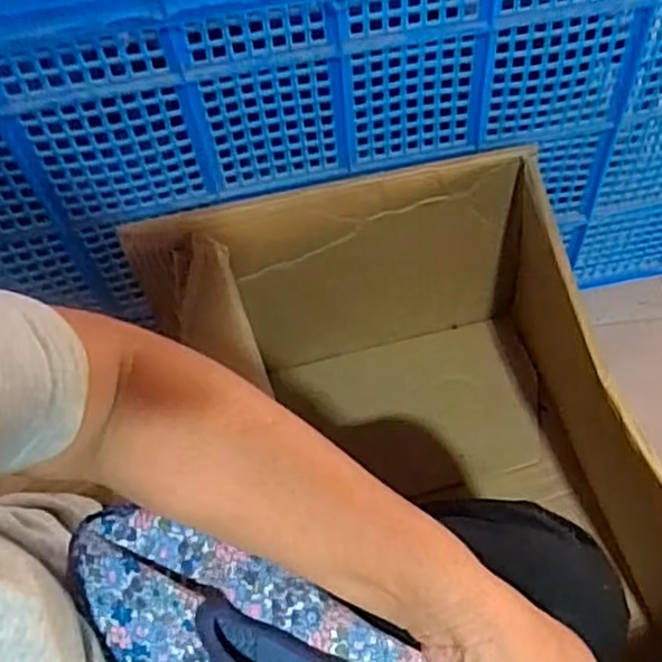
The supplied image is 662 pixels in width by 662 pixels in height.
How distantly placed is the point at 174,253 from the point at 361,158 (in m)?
0.22

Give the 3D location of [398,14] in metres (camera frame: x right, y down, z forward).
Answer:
(0.061, -0.272, 0.677)

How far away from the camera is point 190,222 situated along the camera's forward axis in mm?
785

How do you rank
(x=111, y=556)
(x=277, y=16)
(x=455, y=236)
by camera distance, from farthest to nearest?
(x=455, y=236) → (x=277, y=16) → (x=111, y=556)

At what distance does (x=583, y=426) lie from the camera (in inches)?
38.76

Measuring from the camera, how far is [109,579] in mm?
392

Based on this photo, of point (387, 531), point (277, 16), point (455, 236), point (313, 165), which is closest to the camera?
point (387, 531)

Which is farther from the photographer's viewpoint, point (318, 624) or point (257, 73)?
point (257, 73)

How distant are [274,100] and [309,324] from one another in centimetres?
31.9

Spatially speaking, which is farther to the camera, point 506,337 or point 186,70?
point 506,337

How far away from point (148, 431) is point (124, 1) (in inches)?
15.73

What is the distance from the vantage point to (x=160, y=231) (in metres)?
0.79

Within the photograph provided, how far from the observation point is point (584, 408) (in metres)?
0.99

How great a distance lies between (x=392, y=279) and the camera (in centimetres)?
92.9

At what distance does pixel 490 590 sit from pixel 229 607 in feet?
0.46

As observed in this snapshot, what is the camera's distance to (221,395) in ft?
1.26

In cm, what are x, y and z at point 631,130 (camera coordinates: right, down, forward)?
(33.5, -22.1, 83.2)

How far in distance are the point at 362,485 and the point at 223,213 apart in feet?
1.53

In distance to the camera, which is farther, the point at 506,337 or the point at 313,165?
the point at 506,337

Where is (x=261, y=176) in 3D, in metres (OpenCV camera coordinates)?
(-0.069, -0.155, 0.794)

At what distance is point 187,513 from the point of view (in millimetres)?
389

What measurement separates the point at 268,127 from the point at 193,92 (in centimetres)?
8.0

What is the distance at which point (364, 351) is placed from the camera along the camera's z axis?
1014 mm
